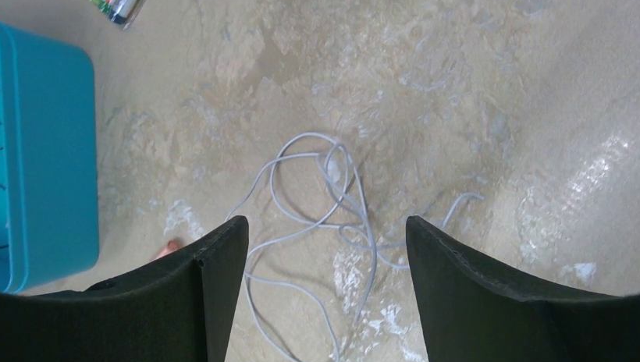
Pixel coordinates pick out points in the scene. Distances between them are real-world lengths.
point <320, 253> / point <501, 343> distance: 15.9 centimeters
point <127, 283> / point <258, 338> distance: 18.4 centimeters
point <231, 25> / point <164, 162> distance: 11.0 centimeters
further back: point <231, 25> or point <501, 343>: point <231, 25>
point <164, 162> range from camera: 25.5 centimeters
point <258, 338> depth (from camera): 23.9 centimeters
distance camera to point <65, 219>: 25.3 centimeters
